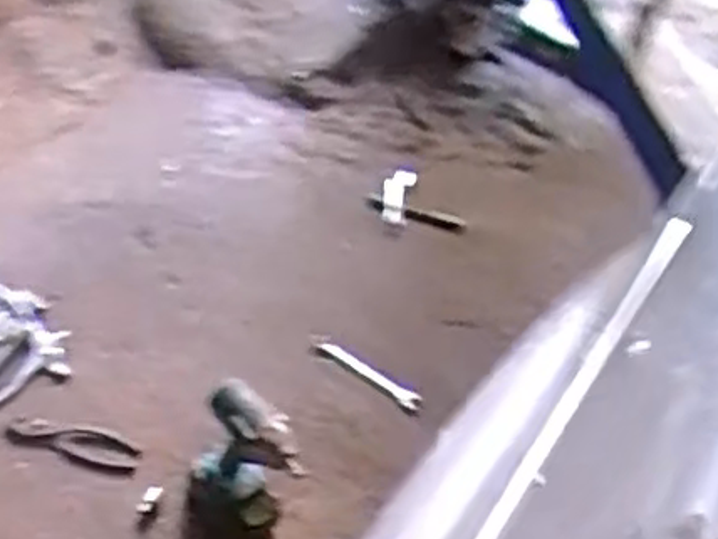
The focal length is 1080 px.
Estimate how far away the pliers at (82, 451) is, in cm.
176.9
